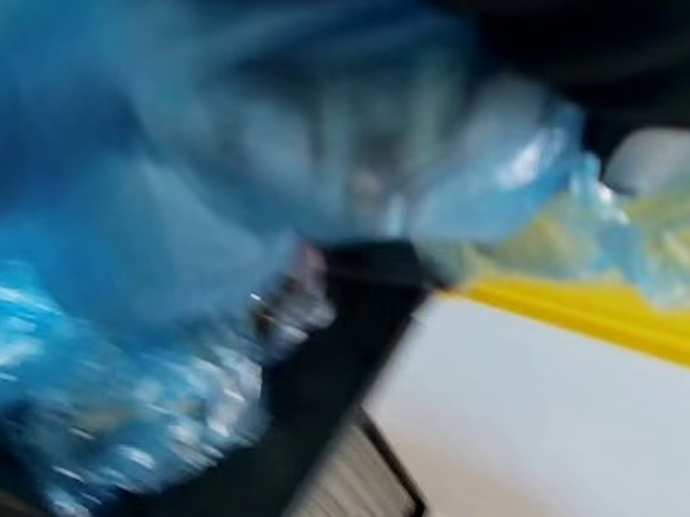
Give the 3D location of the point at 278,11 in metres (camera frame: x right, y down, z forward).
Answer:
(-0.010, -0.038, 0.079)

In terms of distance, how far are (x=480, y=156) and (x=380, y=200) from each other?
0.021 metres

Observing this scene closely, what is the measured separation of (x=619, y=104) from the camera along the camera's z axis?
77 mm

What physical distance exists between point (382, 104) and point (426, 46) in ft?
0.051

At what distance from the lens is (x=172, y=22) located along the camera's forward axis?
0.275ft

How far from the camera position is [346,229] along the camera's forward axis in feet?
0.340

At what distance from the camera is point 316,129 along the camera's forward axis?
10.1 centimetres

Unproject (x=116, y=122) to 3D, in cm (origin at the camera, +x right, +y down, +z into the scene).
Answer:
(-5.7, -3.4, 12.8)

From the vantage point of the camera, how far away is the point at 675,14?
58mm

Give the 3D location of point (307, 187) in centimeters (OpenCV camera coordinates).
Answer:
(-0.7, -1.4, 10.4)

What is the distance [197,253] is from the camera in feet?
0.459

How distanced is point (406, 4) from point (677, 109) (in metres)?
0.042

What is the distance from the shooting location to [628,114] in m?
0.079

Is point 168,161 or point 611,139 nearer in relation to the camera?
point 611,139

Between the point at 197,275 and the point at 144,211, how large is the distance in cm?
2.3

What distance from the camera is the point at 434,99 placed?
0.092 meters

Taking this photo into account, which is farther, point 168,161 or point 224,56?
point 168,161

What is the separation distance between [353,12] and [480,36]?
1.9 cm

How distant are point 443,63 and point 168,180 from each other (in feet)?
0.256

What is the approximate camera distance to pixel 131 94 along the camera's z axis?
3.62 inches
